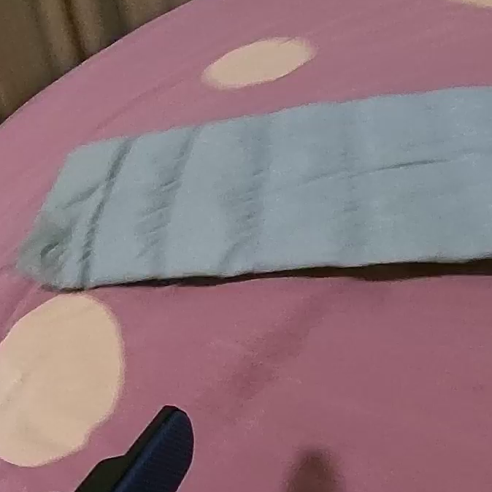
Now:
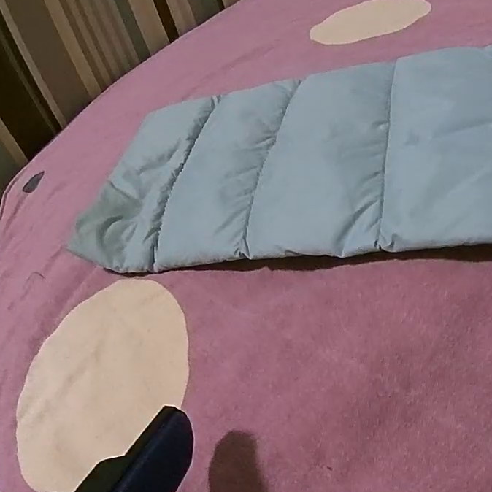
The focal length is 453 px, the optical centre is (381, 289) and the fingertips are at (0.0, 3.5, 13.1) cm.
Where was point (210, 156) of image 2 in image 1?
[127, 195]
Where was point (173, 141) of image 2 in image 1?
[95, 180]
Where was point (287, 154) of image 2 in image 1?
[189, 196]
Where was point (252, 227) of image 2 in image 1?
[163, 255]
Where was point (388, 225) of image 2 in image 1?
[260, 253]
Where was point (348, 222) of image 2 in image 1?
[231, 250]
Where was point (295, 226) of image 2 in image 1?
[194, 254]
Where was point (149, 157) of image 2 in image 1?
[75, 192]
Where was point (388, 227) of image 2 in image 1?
[260, 254]
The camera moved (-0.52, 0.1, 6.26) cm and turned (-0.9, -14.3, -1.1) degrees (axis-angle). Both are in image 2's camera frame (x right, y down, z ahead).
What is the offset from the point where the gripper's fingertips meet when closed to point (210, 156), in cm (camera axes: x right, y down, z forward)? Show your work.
In image 1: (127, 195)
Lens distortion: too large to triangulate
Depth ~ 19.9 cm
Right of the camera ~ -8.2 cm
Down from the camera ~ -6.3 cm
From the fingertips = (right, down, depth) - fingertips = (-8.2, -6.3, 19.9) - (0.0, 3.5, 13.1) = (-8.2, -9.8, 6.8) cm
Between the fingers? no
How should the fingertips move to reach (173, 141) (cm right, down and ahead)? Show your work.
In image 1: (95, 180)
Lens distortion: too large to triangulate
Depth ~ 21.6 cm
Right of the camera ~ -11.2 cm
Down from the camera ~ -7.9 cm
From the fingertips = (right, down, depth) - fingertips = (-11.2, -7.9, 21.6) - (0.0, 3.5, 13.1) = (-11.2, -11.4, 8.5) cm
Between the fingers? no
